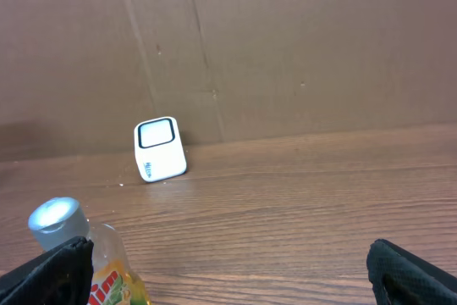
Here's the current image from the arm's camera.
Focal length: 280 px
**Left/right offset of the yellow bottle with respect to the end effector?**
left 4.6 inches

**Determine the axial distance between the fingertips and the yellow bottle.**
approximately 2.8 inches

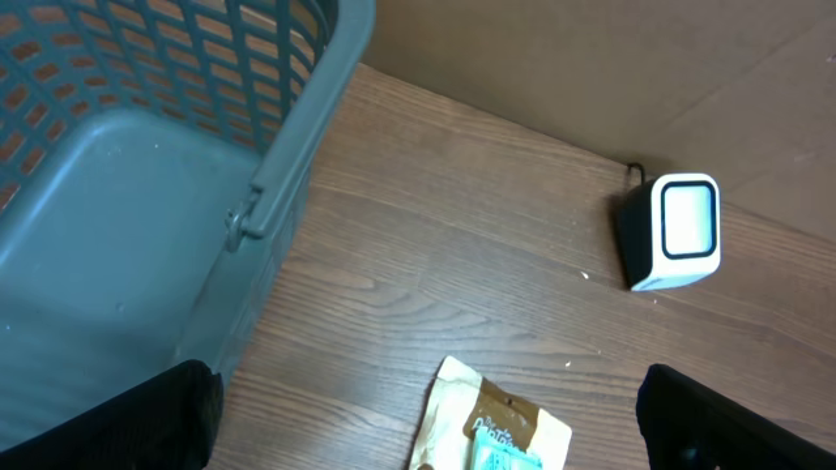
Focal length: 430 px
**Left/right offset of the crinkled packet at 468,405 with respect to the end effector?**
right 1.9 inches

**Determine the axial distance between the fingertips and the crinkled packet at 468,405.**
approximately 9.0 inches

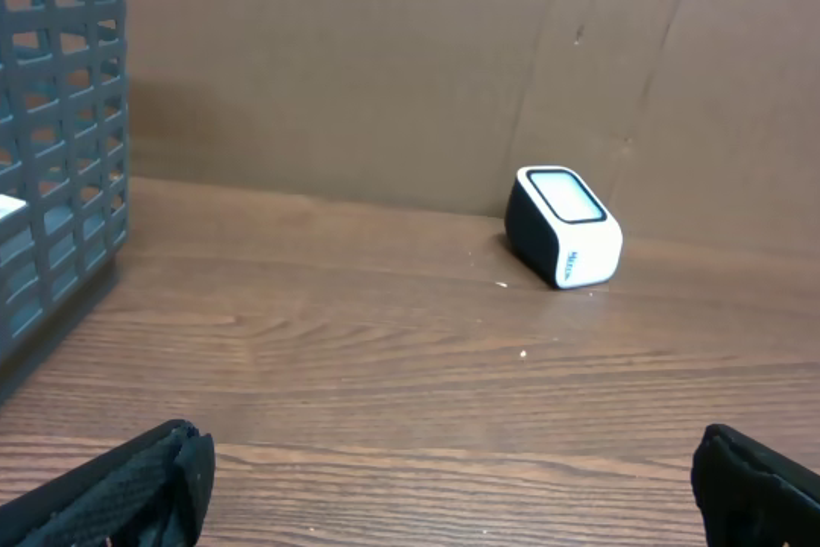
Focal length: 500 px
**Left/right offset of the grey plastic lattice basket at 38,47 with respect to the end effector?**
left 7.8 inches

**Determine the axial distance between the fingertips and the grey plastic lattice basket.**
approximately 7.6 inches

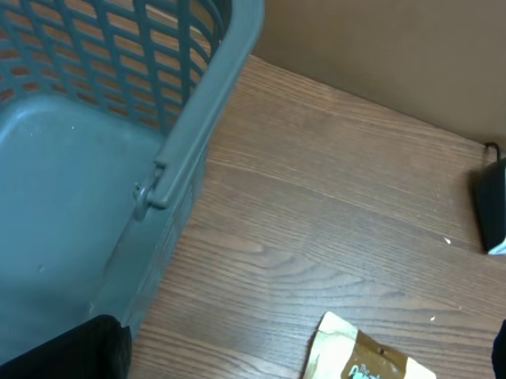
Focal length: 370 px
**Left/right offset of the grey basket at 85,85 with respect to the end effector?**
left 9.1 inches

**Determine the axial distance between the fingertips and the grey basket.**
approximately 13.1 inches

